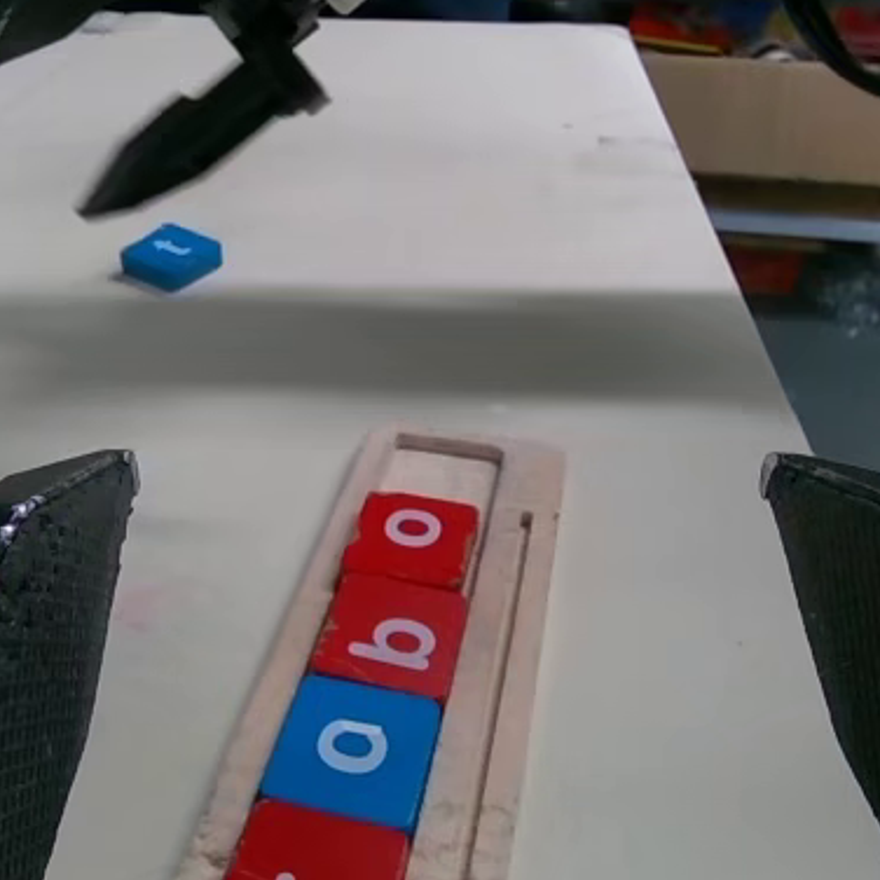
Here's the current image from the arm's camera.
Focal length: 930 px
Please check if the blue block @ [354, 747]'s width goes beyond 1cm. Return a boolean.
True

